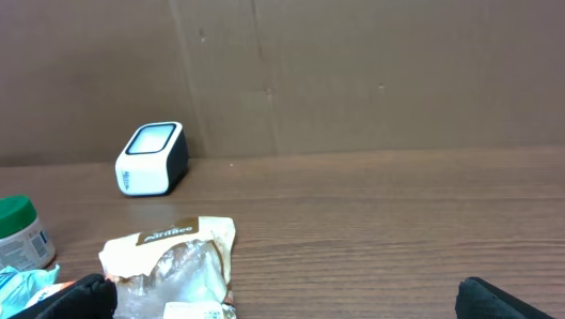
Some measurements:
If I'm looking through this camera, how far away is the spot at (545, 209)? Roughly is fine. Roughly 0.40 m
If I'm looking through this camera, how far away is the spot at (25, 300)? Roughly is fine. Roughly 0.35 m
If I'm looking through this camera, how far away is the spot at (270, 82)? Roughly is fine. Roughly 0.60 m
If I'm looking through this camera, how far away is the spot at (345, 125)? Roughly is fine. Roughly 0.61 m
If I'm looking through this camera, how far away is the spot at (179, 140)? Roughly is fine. Roughly 0.60 m
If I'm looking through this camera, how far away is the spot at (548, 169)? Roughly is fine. Roughly 0.47 m
